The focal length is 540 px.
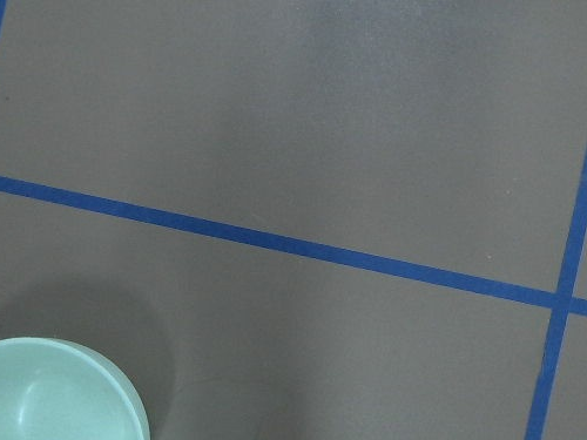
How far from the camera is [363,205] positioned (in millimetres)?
347

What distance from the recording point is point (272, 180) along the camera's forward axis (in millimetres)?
351

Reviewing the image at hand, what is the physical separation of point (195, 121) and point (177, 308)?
0.123m

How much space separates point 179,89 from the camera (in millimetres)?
356

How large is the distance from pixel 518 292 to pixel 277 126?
0.185 m

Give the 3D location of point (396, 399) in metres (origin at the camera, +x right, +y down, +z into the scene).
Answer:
(0.065, 0.114, 0.343)

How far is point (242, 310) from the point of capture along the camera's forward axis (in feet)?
1.149

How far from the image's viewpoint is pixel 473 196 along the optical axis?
0.344m

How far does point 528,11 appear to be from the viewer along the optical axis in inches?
13.57

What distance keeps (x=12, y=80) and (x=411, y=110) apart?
0.266 m

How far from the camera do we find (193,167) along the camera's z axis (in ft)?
1.162

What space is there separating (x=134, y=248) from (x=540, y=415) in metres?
0.279

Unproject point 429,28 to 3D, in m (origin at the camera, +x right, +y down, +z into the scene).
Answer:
(0.087, -0.122, 0.348)

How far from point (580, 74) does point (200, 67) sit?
0.242 m

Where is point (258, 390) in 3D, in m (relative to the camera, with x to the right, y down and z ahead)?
(-0.022, 0.110, 0.348)

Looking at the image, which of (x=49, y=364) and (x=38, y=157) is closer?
(x=49, y=364)

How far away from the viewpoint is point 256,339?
1.146 feet

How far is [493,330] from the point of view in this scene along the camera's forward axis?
341 mm

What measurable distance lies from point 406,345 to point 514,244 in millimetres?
93
